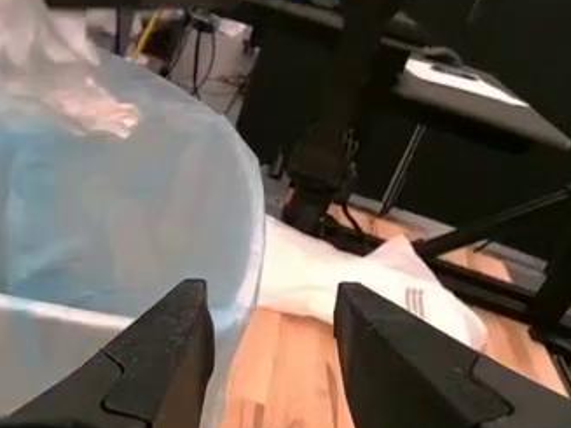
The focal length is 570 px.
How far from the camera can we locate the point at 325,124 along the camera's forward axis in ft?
2.404

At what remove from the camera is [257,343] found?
59.5cm

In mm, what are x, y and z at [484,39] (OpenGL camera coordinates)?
(783, 694, -2331)

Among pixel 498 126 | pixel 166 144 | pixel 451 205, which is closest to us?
pixel 166 144

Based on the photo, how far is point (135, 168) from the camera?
26.4cm

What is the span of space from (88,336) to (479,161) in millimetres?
2449

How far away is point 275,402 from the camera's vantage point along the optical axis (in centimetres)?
53.2

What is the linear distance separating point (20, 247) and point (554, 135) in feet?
3.781

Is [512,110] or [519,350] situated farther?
[512,110]

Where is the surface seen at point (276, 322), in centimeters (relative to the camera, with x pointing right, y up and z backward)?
(-1.1, -12.2, -63.9)

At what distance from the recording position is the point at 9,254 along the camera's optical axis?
27.4 cm

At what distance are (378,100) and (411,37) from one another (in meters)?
0.136

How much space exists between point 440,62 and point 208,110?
1.406m

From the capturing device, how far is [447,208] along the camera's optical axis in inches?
98.67

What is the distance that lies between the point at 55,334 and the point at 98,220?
0.455ft

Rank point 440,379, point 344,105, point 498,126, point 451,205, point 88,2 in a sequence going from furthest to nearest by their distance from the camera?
point 451,205 → point 498,126 → point 344,105 → point 88,2 → point 440,379

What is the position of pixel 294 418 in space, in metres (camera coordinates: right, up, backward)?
(0.007, -0.188, -0.525)

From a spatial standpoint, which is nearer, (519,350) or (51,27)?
(51,27)

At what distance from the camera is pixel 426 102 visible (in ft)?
3.776

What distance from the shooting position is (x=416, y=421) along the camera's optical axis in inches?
2.94

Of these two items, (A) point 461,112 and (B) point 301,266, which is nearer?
(B) point 301,266

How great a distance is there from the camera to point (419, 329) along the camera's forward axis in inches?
3.36

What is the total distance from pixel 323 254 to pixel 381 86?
514mm
